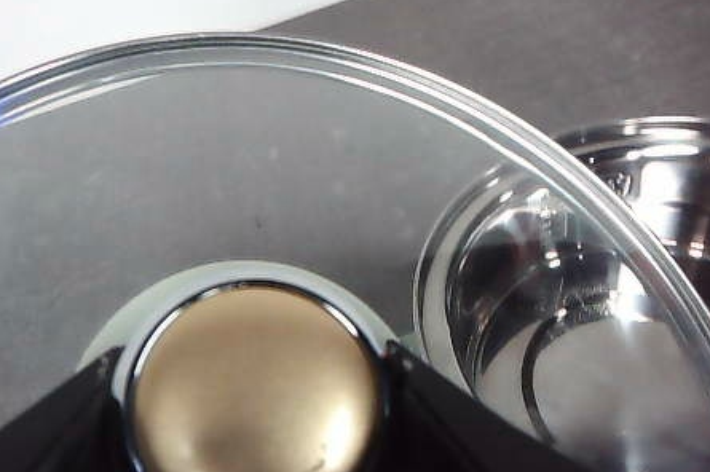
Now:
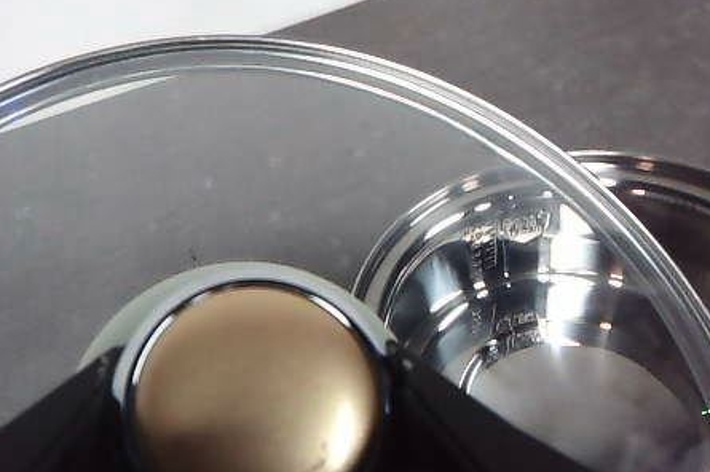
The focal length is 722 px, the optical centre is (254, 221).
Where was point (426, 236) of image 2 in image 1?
[499, 202]
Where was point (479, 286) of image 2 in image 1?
[551, 255]
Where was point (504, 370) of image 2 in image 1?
[571, 343]
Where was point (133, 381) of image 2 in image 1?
moved
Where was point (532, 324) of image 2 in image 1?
[601, 297]
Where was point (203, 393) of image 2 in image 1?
moved
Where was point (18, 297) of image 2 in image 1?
[88, 258]
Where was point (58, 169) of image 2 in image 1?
[126, 137]
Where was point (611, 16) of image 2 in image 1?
out of view
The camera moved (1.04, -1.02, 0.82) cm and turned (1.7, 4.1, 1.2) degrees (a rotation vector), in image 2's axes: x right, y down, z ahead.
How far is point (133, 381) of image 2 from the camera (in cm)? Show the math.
In image 1: it moved, so can't triangulate
Estimated depth ≈ 10.7 cm
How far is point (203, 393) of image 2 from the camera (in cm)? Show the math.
In image 1: it moved, so can't triangulate
Estimated depth ≈ 10.4 cm
